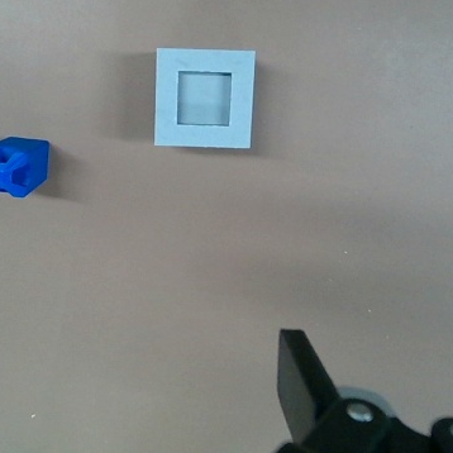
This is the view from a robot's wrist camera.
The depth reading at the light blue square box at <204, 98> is 47.3 cm.
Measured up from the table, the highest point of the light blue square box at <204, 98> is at 7.7 cm.
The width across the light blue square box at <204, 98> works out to 9.1 cm.
